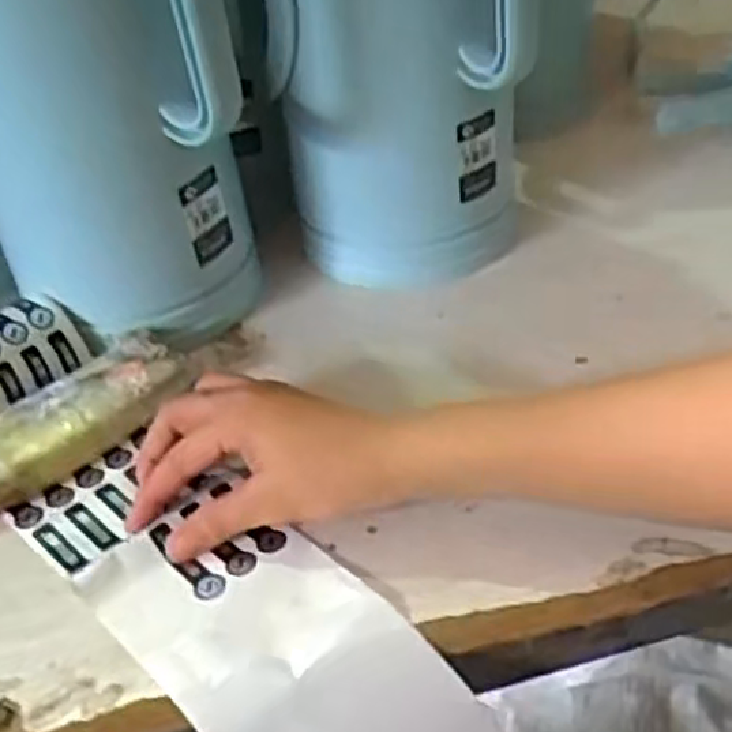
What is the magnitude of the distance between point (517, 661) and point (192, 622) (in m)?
0.151

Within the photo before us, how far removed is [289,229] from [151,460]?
267 mm

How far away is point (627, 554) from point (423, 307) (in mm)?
226

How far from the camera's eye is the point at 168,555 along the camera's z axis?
480mm

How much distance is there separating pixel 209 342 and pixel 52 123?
16.2cm

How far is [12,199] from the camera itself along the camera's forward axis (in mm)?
550

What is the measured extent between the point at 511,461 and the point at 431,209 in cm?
23.1

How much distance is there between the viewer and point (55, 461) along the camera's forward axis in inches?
20.54

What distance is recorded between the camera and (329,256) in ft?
2.118

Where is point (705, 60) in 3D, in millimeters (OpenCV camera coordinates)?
(326, -294, 930)

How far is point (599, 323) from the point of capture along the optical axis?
1.965 feet

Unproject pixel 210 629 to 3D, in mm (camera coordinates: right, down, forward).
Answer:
(-71, 120, 447)

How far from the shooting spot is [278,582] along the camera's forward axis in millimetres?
463

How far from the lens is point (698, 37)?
92.7cm

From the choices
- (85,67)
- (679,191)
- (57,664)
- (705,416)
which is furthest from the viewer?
(679,191)

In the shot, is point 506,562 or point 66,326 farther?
point 66,326

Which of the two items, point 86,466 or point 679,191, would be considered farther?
point 679,191

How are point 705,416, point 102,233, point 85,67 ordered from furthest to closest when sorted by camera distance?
point 102,233, point 85,67, point 705,416

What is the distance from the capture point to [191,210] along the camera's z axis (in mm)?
572

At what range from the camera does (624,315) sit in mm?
601

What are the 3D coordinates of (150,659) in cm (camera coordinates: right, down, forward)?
(-9.6, 13.1, 43.8)

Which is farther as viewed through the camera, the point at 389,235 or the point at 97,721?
the point at 389,235

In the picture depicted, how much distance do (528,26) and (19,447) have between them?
355mm
